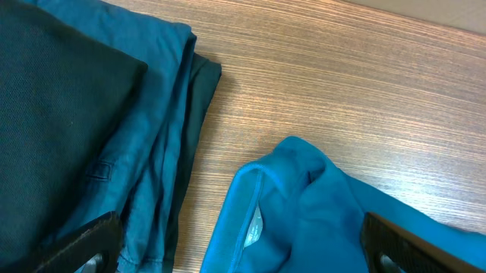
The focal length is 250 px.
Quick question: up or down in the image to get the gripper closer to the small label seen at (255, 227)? down
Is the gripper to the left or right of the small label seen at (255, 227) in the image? left
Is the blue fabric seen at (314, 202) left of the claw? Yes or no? no
